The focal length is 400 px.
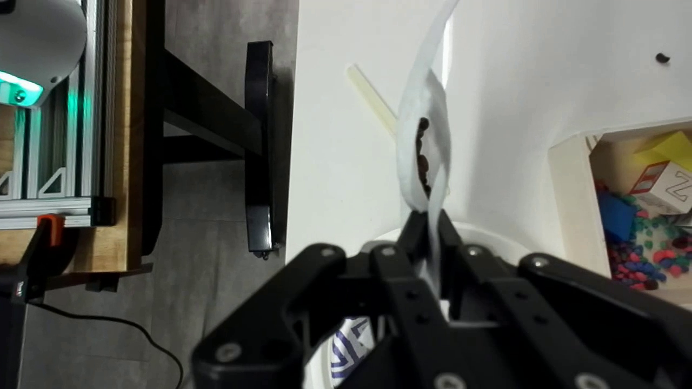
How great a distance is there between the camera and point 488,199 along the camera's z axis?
1.138 ft

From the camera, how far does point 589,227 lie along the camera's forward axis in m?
0.288

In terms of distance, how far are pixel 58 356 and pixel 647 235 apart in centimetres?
163.9

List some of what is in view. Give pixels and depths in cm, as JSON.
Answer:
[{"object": "teal light", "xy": [24, 87], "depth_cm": 48.9}, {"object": "pale counter", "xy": [340, 200], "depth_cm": 36.4}, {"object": "rails", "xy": [80, 129], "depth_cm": 50.3}, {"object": "round dish", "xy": [500, 241], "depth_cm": 32.6}]

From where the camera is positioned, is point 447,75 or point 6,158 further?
point 6,158

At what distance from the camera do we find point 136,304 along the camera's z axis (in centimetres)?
128.4

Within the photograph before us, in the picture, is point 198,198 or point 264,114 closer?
point 264,114

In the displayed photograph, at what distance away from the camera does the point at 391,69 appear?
368 millimetres

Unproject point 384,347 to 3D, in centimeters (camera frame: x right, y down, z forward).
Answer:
(0.8, 3.4, 8.9)

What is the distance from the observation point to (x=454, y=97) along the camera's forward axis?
1.174 ft

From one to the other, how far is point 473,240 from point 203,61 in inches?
48.56

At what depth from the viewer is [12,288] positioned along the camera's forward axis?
459mm

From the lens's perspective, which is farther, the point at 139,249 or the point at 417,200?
the point at 139,249

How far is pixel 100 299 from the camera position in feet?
4.286

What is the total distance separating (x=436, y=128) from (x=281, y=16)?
1.268 meters

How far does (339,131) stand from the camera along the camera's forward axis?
1.214ft

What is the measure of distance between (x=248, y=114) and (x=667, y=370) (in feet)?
3.245

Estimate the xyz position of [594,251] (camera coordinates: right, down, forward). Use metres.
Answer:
(0.177, 0.040, 0.285)
